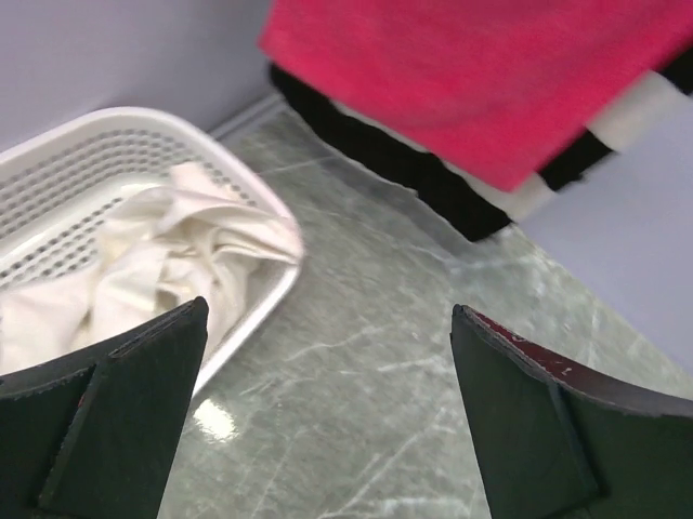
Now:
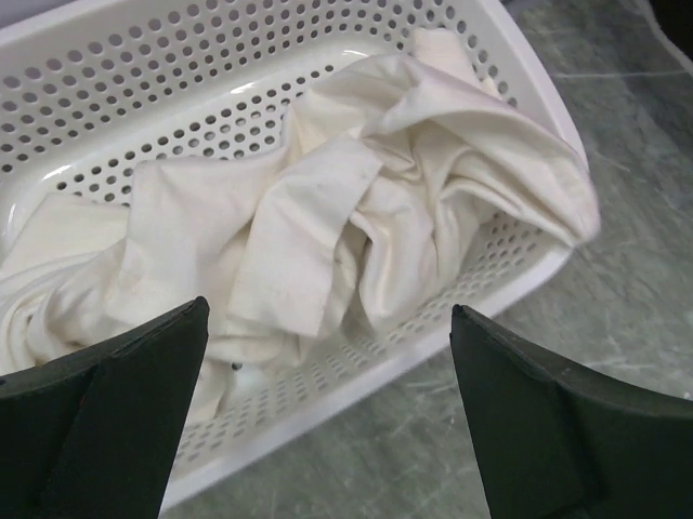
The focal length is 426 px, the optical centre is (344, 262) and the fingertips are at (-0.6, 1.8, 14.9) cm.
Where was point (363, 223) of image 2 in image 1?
[169, 288]
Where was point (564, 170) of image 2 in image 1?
[272, 225]
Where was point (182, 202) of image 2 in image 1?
[37, 310]
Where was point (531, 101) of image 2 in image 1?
[252, 192]
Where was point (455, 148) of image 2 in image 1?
[210, 230]
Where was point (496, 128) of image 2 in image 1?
[227, 213]
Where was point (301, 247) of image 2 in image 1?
[131, 315]
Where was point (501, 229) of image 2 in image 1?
[265, 269]
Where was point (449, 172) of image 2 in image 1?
[213, 244]
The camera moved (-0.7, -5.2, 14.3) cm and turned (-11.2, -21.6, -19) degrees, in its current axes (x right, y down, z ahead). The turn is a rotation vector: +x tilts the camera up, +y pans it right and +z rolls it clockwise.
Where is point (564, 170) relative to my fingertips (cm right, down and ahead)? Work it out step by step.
Same point in image 1: (272, 225)
Lens distortion: small
With the camera's turn undone = (272, 225) rotated by (11.2, 21.6, 19) degrees = (464, 143)
Shift in x = 464 - 564 = -100 px
Pixels from centre = 464 - 344 = 120 px
Depth = (focal length * move right - pixels from centre * move ahead) / shift = (426 * (-0.7) - 120 * 14.3) / (-100) = (-298.2 - 1716) / (-100) = -2014.2 / (-100) = 20.1 cm
Right of the camera = (x - centre x) * depth / focal length = (564 - 344) * 20.1 / 426 = 10.4 cm
Down from the camera = (y - centre y) * depth / focal length = (170 - 262) * 20.1 / 426 = -4.3 cm
Offset = (right, down, depth) - fingertips = (10.4, -4.3, 20.1) - (-0.6, 1.8, 14.9) = (11.0, -6.1, 5.2) cm
Would closing now pinch that exact spot? no
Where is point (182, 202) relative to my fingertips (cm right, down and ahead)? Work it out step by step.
Same point in image 1: (37, 310)
Lens distortion: too large to triangulate
Depth by eye: about 19.4 cm
Right of the camera = (x - centre x) * depth / focal length = (182 - 344) * 19.4 / 426 = -7.4 cm
Down from the camera = (y - centre y) * depth / focal length = (202 - 262) * 19.4 / 426 = -2.7 cm
Offset = (right, down, depth) - fingertips = (-7.4, -2.7, 19.4) - (-0.6, 1.8, 14.9) = (-6.8, -4.5, 4.5) cm
Would closing now pinch that exact spot? no
